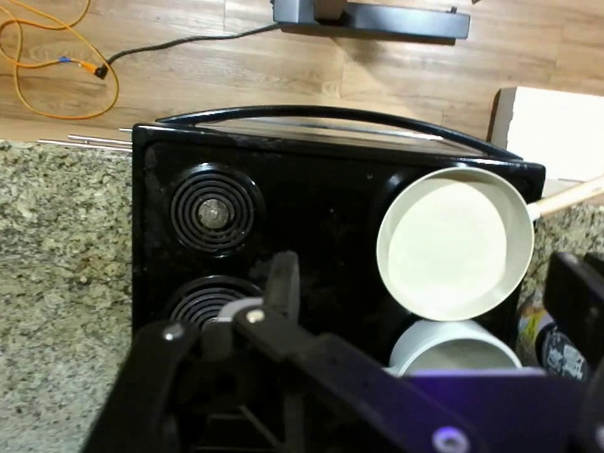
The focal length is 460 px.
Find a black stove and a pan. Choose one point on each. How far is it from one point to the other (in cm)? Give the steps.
Black stove: at (259, 189), depth ≈ 83.2 cm
Pan: at (455, 241), depth ≈ 86.8 cm
Difference across the image ≈ 37.4 cm
Depth difference = 86.8 − 83.2 = 3.6 cm
Distance = √(difference across the image² + depth difference²) = √(37.4² + 3.6²) = 37.6 cm
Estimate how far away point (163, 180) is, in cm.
81.5
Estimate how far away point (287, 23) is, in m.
1.577
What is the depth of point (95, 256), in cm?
89.2
